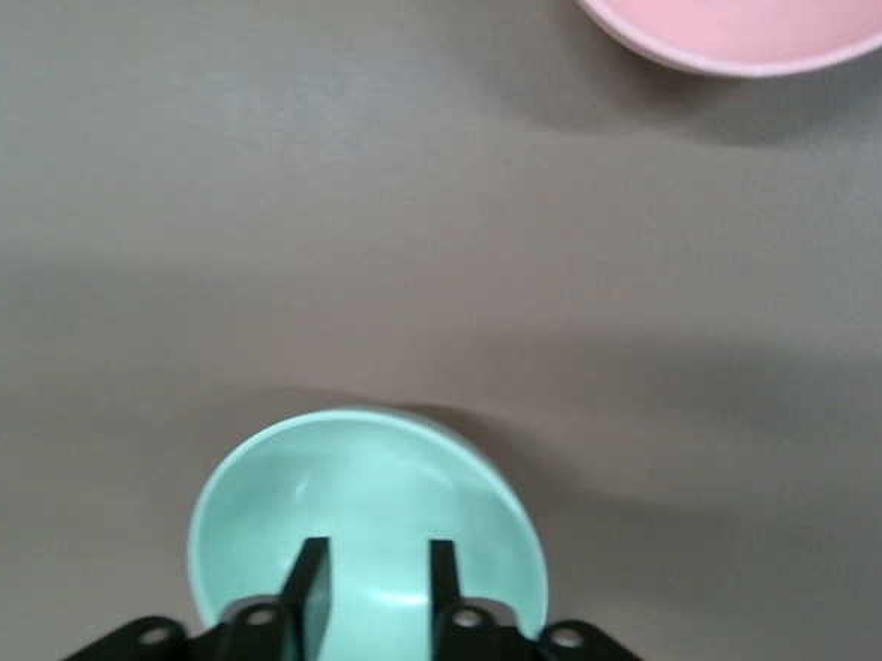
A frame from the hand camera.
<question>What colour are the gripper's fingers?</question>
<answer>Black</answer>
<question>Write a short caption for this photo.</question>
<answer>Gripper over one of two bowls</answer>
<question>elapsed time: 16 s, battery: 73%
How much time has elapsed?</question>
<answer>16 s</answer>
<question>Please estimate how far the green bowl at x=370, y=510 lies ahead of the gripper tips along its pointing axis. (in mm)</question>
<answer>Approx. 91 millimeters</answer>
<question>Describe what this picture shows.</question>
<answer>A black two-fingered gripper is positioned over a mint-green bowl on a plain grey surface, with part of a pink bowl visible in the top right corner.</answer>
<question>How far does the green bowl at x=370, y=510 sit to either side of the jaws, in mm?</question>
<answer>Left by 10 millimeters</answer>
